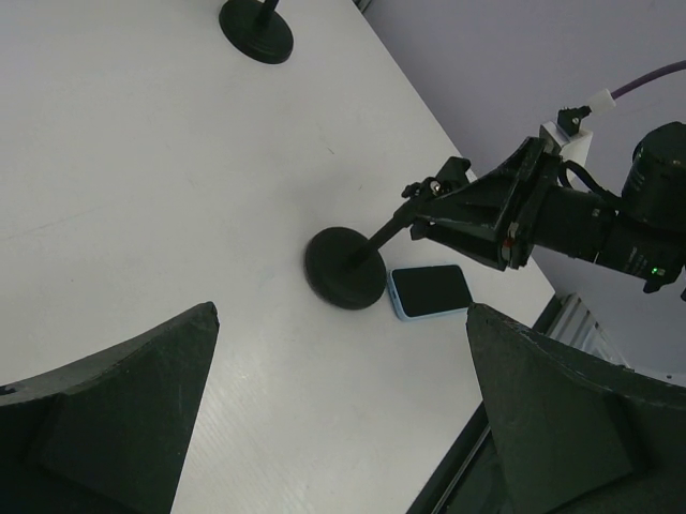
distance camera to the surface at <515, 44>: 705mm
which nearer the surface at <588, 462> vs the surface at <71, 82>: The surface at <588, 462>
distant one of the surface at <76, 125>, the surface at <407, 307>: The surface at <407, 307>
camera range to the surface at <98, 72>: 459mm
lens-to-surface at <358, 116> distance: 673mm
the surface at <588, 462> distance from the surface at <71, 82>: 542mm
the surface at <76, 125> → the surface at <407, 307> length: 430mm
